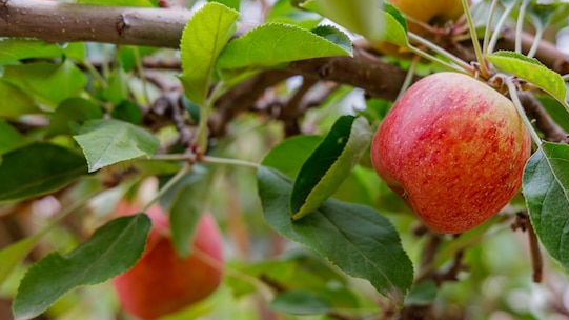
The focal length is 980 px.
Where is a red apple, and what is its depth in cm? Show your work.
Location: (452, 151)
Endpoints: (423, 79), (480, 222)
Apparent size = √((480 − 423)² + (222 − 79)²) = 154 px
Physical size ≈ 6.5 cm
Distance = focal length × physical size ÷ apparent size = 980 × 6.5 ÷ 154 = 41.4 cm
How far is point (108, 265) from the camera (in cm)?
47.7
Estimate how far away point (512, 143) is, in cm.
41.9
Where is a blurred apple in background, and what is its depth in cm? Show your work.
Location: (170, 270)
Endpoints: (125, 310), (218, 227)
Apparent size = √((218 − 125)² + (310 − 227)²) = 125 px
Physical size ≈ 8.2 cm
Distance = focal length × physical size ÷ apparent size = 980 × 8.2 ÷ 125 = 64.3 cm
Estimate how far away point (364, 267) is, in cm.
44.3
